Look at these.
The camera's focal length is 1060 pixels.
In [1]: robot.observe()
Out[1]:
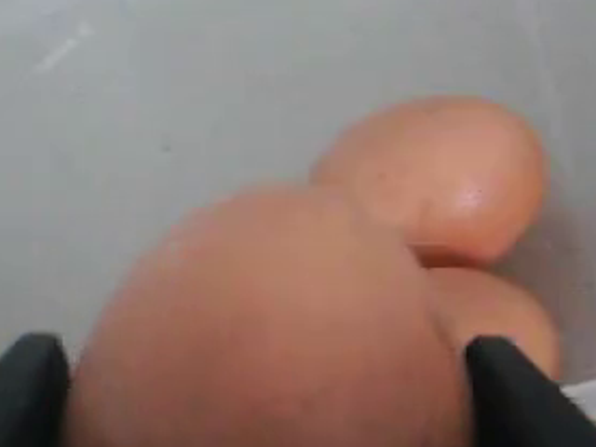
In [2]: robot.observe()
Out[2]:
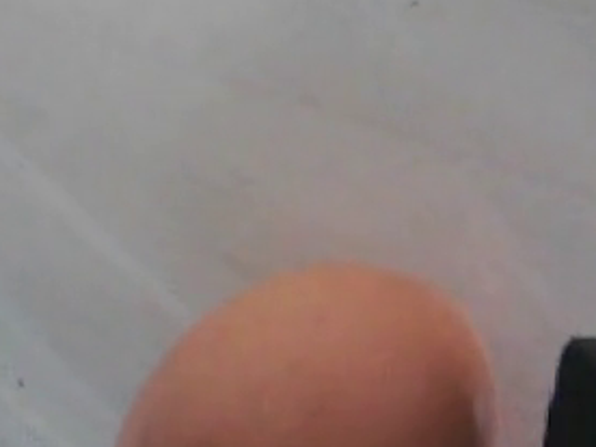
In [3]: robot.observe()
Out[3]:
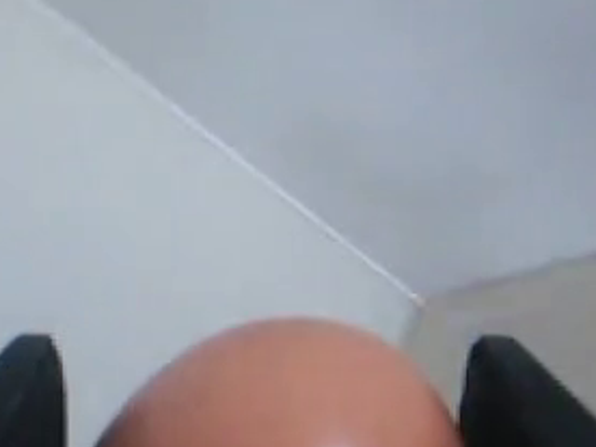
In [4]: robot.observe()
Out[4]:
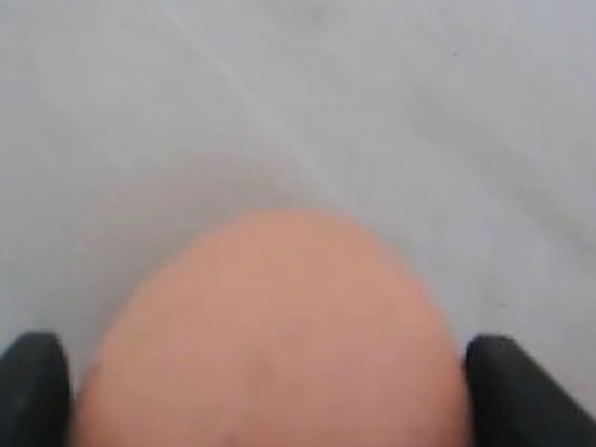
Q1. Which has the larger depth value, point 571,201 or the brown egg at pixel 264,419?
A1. point 571,201

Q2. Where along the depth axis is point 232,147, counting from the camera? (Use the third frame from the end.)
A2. 16.1 cm

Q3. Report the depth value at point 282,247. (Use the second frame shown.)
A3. 16.4 cm

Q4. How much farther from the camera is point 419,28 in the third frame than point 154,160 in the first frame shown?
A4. 23.2 cm

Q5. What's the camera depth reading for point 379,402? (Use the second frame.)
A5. 12.2 cm

